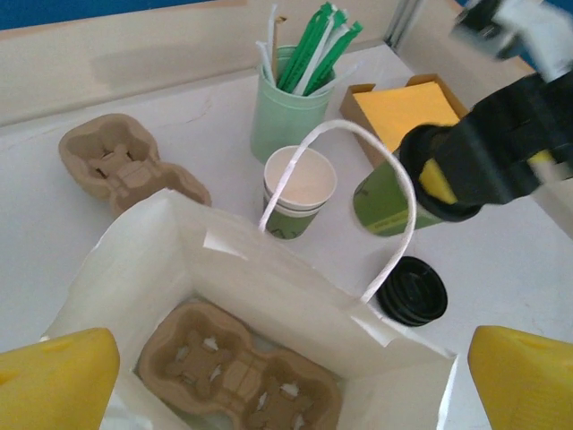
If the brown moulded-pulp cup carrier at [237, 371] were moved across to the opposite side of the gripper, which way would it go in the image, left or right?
right
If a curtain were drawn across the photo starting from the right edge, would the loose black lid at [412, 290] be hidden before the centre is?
yes
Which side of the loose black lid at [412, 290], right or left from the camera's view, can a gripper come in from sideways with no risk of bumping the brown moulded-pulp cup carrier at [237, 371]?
right
